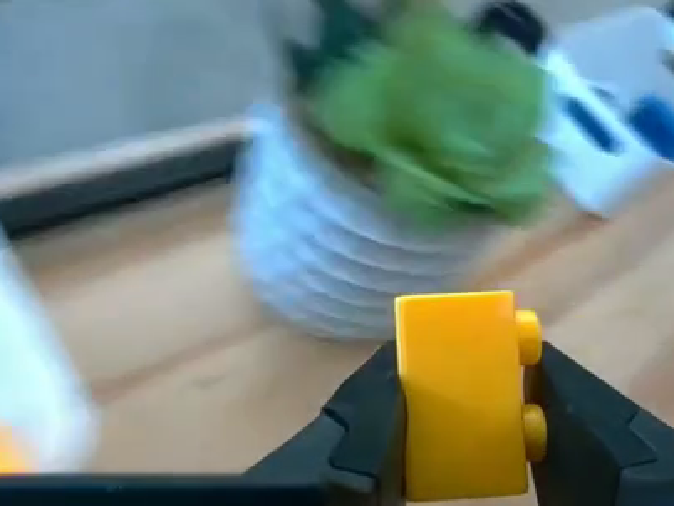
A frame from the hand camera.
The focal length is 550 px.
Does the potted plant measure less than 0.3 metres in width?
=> yes
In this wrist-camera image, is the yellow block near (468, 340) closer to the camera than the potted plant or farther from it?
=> closer
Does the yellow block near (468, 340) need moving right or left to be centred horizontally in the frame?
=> left
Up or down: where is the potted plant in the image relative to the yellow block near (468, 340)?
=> up
